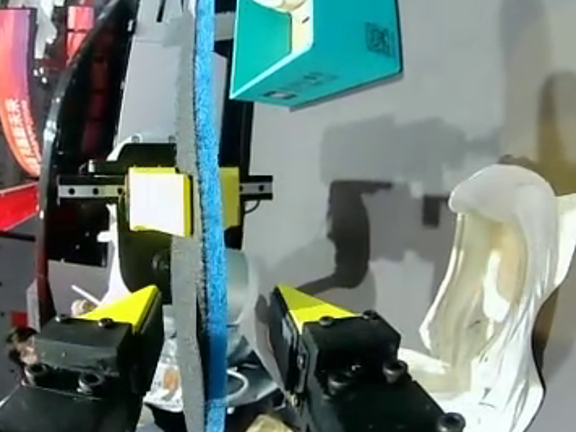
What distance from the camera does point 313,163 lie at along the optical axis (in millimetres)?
645

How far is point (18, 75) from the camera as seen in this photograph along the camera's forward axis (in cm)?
446.4

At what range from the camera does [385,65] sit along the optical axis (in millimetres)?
406

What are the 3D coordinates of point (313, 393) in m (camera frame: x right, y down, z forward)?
(0.008, 0.045, 0.079)

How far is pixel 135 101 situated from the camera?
2.286 metres

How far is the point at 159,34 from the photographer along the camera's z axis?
2241 mm

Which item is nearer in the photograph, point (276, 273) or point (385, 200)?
point (385, 200)

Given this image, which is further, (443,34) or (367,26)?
(367,26)

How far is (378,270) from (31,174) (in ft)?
23.749

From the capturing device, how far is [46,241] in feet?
7.464

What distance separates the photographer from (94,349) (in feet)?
0.226

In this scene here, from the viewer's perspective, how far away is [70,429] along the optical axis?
2.12 inches

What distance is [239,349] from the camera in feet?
4.725

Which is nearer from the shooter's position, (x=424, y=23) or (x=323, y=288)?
(x=424, y=23)

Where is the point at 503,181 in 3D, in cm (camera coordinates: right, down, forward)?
(14.7, -1.6, 19.8)

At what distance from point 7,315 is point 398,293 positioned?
739.3 centimetres

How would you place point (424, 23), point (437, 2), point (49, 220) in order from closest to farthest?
point (437, 2)
point (424, 23)
point (49, 220)

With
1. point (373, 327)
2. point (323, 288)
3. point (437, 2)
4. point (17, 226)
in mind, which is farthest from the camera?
point (17, 226)

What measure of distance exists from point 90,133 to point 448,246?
2.663 m

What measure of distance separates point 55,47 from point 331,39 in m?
6.899

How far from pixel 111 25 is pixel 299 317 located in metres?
2.801

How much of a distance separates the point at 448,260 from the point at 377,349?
309 millimetres

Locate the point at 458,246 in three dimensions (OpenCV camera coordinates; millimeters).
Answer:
(134, 27, 245)
